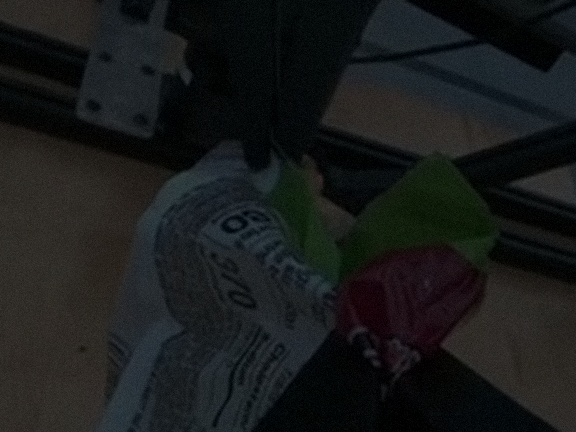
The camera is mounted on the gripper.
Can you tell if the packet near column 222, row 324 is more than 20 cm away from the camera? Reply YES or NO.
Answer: NO
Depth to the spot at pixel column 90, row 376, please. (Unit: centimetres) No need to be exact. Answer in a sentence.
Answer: The depth is 41 cm.
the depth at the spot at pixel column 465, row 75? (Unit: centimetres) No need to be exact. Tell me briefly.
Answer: 239 cm.
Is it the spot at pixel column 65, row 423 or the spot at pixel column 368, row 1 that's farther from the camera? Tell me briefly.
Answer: the spot at pixel column 65, row 423
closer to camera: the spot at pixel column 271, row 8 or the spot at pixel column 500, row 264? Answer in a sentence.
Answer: I'd say the spot at pixel column 271, row 8.
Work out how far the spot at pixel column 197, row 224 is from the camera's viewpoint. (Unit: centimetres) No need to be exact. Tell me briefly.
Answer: About 13 cm from the camera.
